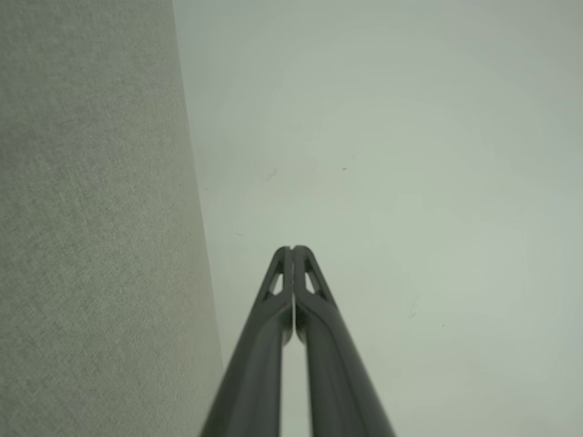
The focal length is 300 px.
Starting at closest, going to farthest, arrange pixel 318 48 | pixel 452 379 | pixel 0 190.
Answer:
pixel 0 190 → pixel 318 48 → pixel 452 379

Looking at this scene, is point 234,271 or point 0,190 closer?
point 0,190

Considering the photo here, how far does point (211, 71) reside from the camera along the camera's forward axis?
54.1 cm

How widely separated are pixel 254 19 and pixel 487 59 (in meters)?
0.422

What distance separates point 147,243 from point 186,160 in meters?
0.127

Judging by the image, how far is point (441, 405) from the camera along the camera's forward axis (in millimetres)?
927

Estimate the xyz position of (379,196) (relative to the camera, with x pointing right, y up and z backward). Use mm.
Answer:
(186, 46, -645)

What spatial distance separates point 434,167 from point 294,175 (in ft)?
0.943

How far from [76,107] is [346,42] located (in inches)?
19.23

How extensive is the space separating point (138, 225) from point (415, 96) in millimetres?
537

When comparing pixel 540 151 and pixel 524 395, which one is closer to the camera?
pixel 540 151

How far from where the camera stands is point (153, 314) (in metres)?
0.238

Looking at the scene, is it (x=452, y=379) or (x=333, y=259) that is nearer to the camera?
(x=333, y=259)

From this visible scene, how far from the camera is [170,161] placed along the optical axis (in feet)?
0.907

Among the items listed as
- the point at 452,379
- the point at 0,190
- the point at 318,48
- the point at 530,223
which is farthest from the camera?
the point at 452,379

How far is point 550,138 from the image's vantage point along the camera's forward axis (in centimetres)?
58.2

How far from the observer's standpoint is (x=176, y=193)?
28.9cm

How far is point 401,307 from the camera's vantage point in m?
0.775

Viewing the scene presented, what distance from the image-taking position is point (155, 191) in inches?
9.58

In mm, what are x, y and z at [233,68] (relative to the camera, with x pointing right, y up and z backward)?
(-108, 276, -538)

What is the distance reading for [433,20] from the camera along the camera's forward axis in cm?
50.1

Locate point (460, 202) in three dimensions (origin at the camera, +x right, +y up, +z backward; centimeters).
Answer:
(35.8, 3.4, -64.5)

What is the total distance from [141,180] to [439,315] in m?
0.795
